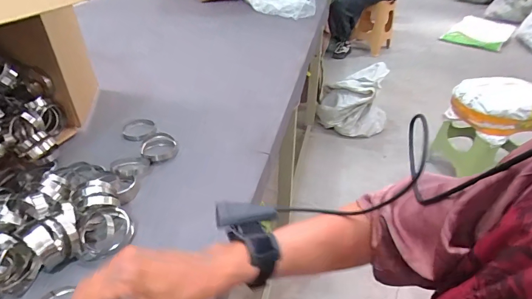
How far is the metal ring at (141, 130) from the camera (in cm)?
76.6
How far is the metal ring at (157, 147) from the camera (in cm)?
70.0
